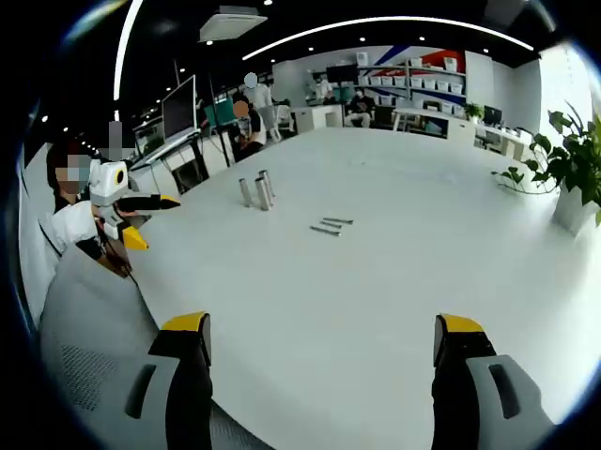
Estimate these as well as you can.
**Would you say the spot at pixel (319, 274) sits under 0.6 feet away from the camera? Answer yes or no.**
No

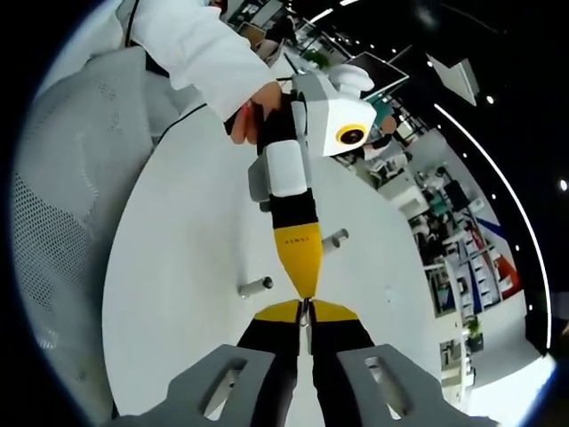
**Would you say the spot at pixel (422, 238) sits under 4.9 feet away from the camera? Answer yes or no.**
No

